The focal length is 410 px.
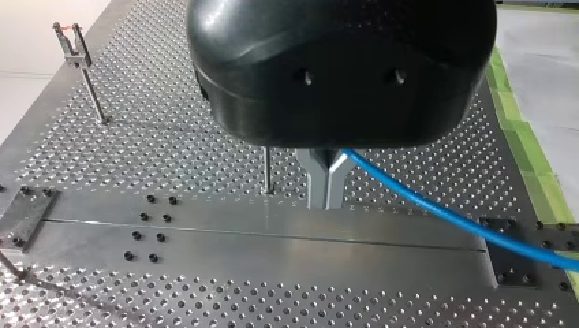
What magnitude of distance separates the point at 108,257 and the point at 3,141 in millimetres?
305

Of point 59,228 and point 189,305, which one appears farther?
point 59,228

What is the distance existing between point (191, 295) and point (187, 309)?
1.7 centimetres

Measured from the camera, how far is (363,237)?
1.777 ft

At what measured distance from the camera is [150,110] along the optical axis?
70.0 cm

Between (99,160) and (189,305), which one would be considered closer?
(189,305)

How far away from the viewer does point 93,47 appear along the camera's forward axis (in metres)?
0.823

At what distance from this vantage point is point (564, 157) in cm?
65.6

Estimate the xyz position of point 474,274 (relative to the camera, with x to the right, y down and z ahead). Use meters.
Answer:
(0.222, 0.124, 0.510)

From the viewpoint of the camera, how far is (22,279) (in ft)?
1.598

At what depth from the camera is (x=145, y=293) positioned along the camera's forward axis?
0.481m

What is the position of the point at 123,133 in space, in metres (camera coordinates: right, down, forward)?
(-0.269, -0.063, 0.660)

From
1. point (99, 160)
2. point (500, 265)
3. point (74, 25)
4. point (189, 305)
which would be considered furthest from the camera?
point (99, 160)

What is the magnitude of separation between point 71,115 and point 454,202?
0.612 metres

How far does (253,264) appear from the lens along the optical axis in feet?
1.672

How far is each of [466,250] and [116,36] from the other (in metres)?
0.764

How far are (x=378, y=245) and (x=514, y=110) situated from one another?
0.396 metres

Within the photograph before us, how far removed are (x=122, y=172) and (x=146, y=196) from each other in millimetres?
63

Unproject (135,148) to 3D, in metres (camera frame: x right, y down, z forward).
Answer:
(-0.241, -0.038, 0.638)

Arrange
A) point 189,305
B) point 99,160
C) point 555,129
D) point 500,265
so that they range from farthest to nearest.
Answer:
1. point 555,129
2. point 99,160
3. point 500,265
4. point 189,305

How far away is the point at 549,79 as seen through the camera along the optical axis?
79.8cm

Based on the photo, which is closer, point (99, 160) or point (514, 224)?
point (514, 224)

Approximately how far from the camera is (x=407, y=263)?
1.698 ft
